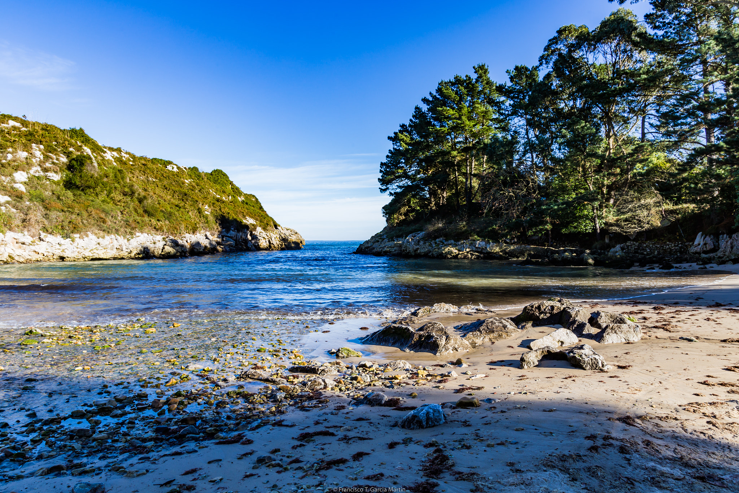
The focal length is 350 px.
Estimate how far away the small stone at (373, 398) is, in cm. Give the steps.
Edge pixels: (363, 400), (387, 397)
Physical size ≈ 28.3 cm
Apparent size = √((387 - 363)² + (400 - 397)²) = 24 px
Depth = focal length × physical size / apparent size = 350 × 28.3 / 24 = 412.7 cm
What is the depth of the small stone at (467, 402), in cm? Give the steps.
Edge pixels: (455, 405), (479, 403)
Physical size ≈ 25.9 cm
Apparent size = √((479 - 455)² + (405 - 403)²) = 24 px
Depth = focal length × physical size / apparent size = 350 × 25.9 / 24 = 377.7 cm
